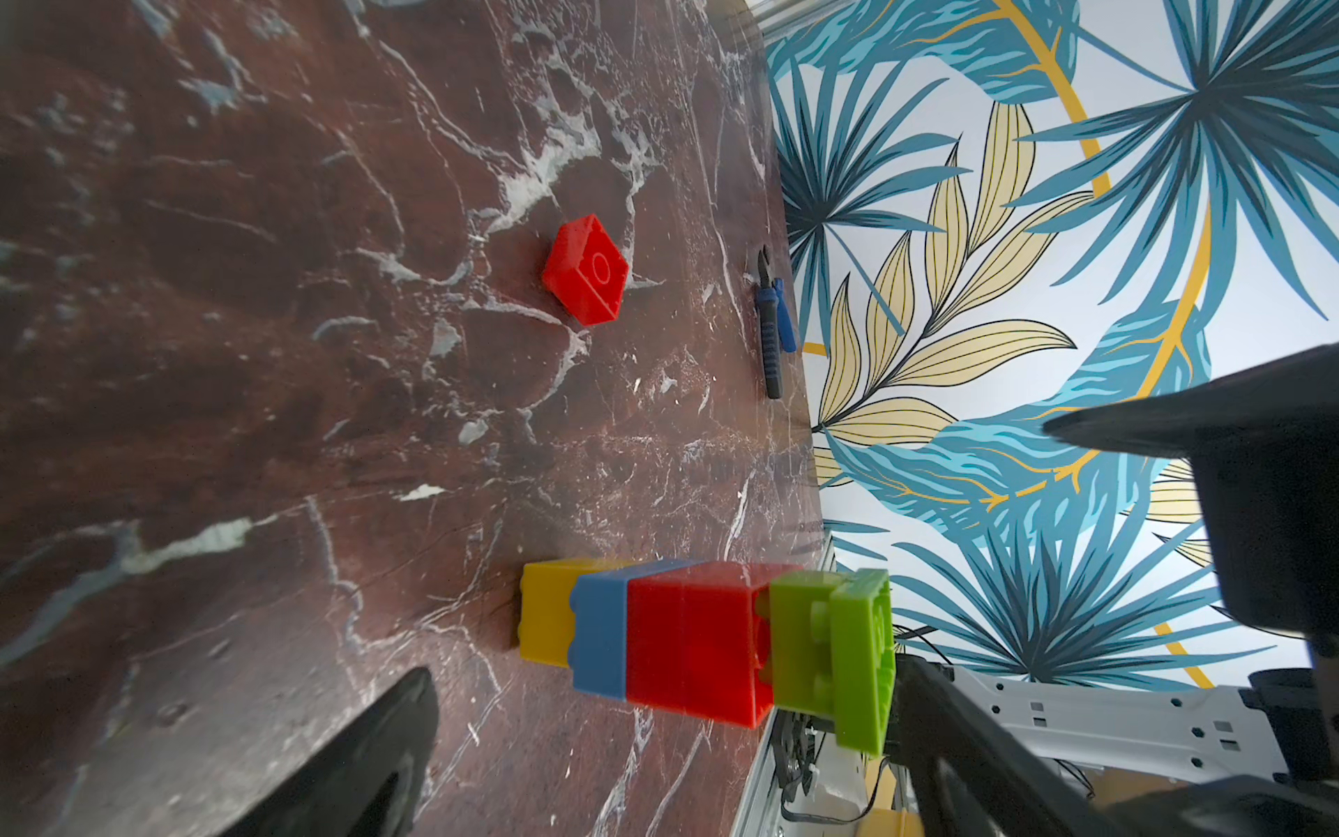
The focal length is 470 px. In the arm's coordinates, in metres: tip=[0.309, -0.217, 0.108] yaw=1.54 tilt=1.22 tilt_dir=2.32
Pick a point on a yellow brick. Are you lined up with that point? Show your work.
Yellow brick: at (546, 629)
Going straight down, the gripper lands at: (384, 642)
Gap right in the image ~ 0.050 m
Gap up in the image ~ -0.002 m
Image right, in the arm's axes = (cos(yaw), sin(yaw)) = (cos(1.54), sin(1.54)) = (0.031, 1.000)
Image up, in the arm's axes = (-sin(yaw), cos(yaw)) = (-1.000, 0.031)
Move = gap right * image right + gap up * image up = 0.050 * (0.031, 1.000) + (-0.002) * (-1.000, 0.031) = (0.004, 0.050) m
New position = tip + move = (0.309, -0.217) + (0.004, 0.050) = (0.313, -0.167) m
Length of the move = sqrt(0.004**2 + 0.050**2) = 0.050 m
Lined up (within 0.02 m)? 0.050 >= 0.02, so no
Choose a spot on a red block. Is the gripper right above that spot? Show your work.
Red block: at (588, 266)
Going straight down, the gripper lands at: (384, 642)
Gap right in the image ~ 0.055 m
Gap up in the image ~ 0.137 m
Image right, in the arm's axes = (cos(yaw), sin(yaw)) = (cos(1.54), sin(1.54)) = (0.031, 1.000)
Image up, in the arm's axes = (-sin(yaw), cos(yaw)) = (-1.000, 0.031)
Move = gap right * image right + gap up * image up = 0.055 * (0.031, 1.000) + 0.137 * (-1.000, 0.031) = (-0.135, 0.059) m
New position = tip + move = (0.309, -0.217) + (-0.135, 0.059) = (0.174, -0.158) m
Length of the move = sqrt((-0.135)**2 + 0.059**2) = 0.147 m
Lined up (within 0.02 m)? 0.147 >= 0.02, so no
